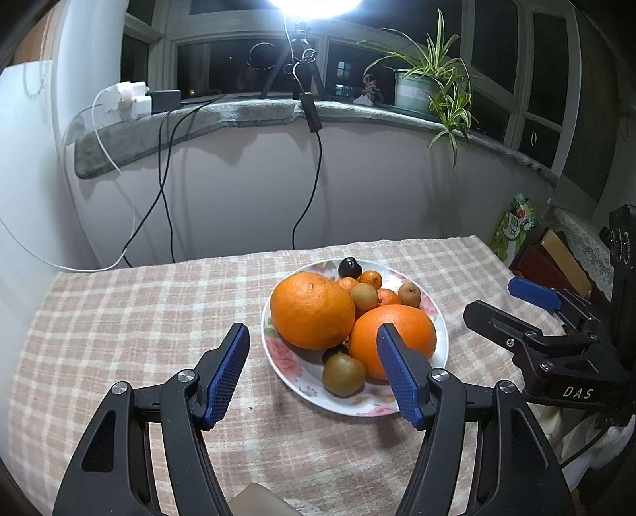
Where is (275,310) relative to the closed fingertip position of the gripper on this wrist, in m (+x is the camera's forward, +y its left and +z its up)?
(0.056, 0.029, -0.002)

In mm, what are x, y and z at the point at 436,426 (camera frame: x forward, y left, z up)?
(50, -34, -46)

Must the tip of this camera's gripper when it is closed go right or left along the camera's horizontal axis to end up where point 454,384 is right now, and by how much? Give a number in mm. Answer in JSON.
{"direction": "right", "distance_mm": 49}

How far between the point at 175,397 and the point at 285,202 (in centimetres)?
42.7

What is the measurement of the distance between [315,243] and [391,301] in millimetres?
332

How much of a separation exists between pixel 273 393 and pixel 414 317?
0.443 feet

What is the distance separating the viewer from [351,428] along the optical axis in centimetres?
16.4

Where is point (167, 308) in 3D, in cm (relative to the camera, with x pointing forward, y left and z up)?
(24.1, 16.7, -5.2)

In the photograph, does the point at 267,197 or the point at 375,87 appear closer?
the point at 267,197

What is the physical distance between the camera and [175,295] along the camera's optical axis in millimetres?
257

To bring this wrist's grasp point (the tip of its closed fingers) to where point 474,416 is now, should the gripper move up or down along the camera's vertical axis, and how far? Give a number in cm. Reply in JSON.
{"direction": "down", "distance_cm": 1.9}

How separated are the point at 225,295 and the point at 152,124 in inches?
12.08

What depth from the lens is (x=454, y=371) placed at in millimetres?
204

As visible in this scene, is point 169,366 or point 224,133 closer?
point 169,366

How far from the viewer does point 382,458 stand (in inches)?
5.55

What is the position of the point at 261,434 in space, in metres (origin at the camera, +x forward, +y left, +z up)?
(0.156, 0.041, -0.136)

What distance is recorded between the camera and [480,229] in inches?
26.20

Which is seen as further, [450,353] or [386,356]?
[450,353]

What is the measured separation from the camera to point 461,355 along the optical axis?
0.219 metres

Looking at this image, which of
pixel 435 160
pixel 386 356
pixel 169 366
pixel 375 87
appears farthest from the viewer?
pixel 375 87

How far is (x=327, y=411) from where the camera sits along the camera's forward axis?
17.6cm

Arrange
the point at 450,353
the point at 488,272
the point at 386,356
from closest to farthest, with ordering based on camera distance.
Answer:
1. the point at 386,356
2. the point at 450,353
3. the point at 488,272

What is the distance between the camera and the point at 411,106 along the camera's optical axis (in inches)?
17.31

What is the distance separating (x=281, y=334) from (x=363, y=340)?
0.066 metres

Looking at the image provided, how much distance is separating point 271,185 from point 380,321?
1.096ft

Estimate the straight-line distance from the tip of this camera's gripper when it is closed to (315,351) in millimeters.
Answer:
93

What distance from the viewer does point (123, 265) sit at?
0.424m
